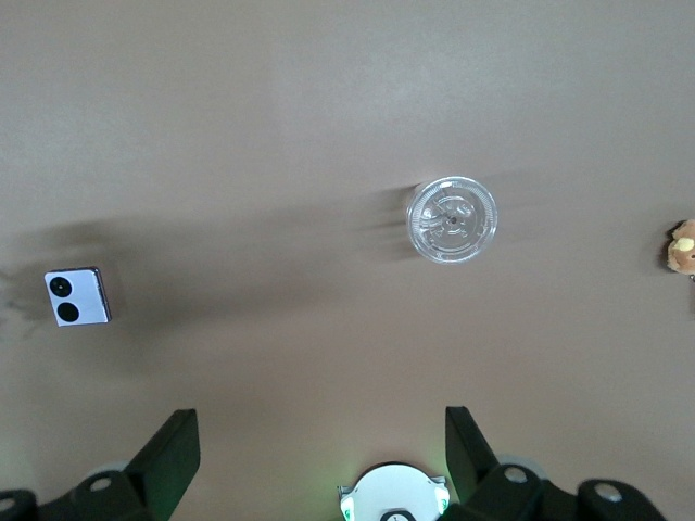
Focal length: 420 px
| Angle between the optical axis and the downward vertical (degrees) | 16 |
